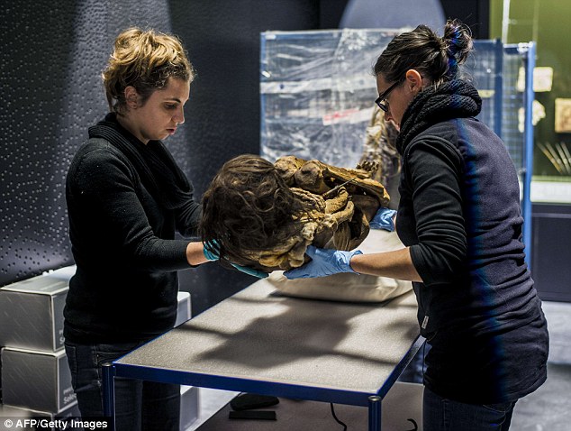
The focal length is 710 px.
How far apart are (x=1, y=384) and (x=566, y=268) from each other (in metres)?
4.17

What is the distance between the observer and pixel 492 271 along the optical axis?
5.09 feet

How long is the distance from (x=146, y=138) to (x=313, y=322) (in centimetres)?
75

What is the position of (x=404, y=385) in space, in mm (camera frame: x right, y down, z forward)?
(435, 618, 2582)

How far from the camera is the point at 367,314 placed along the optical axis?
225 centimetres

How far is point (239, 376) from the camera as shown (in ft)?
5.51

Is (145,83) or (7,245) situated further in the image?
(7,245)

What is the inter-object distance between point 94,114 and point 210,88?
3.79 feet

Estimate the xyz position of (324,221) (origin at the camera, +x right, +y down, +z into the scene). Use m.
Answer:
(0.10, 0.02, 1.87)

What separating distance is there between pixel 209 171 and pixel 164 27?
36.1 inches

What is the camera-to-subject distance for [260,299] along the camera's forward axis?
7.93ft

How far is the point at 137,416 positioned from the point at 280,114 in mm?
2588

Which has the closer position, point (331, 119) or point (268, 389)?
point (268, 389)

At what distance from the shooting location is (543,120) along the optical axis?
5523 mm

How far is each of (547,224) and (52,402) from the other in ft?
13.1

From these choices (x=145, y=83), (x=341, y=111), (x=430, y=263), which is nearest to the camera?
(x=430, y=263)

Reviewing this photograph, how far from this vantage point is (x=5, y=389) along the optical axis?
261 cm

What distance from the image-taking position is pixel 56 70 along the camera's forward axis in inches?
111

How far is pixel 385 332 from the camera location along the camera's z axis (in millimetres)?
2043

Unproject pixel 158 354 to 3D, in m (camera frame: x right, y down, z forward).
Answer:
(-0.33, 0.36, 1.85)

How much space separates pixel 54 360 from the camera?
8.30ft

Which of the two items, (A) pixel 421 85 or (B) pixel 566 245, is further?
(B) pixel 566 245

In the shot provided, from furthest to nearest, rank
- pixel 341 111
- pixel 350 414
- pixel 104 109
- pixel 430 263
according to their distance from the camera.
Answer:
pixel 341 111
pixel 104 109
pixel 350 414
pixel 430 263
